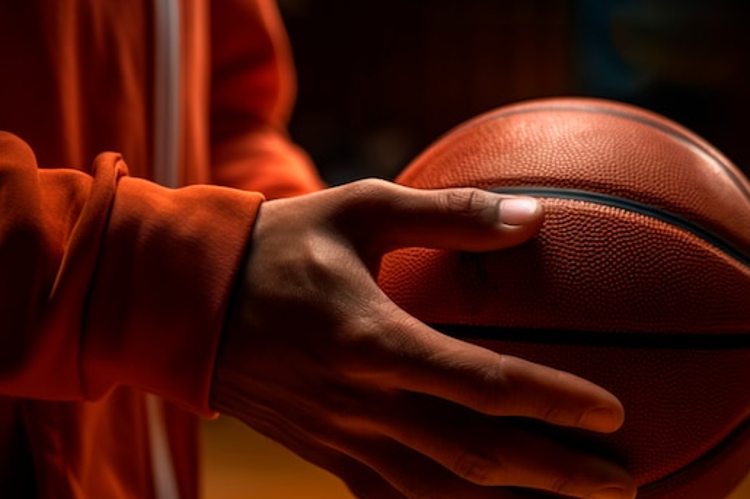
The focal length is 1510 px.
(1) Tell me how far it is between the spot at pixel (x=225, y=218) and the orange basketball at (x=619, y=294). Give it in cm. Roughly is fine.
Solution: 20 cm.
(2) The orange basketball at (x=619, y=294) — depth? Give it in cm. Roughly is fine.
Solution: 76 cm.
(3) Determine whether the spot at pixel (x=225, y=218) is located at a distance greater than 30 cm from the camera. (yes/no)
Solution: Yes.
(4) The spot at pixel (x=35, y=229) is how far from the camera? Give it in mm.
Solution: 675 mm.
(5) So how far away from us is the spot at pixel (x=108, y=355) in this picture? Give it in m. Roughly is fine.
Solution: 0.69 m.
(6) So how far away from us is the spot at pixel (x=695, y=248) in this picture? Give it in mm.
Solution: 782 mm.
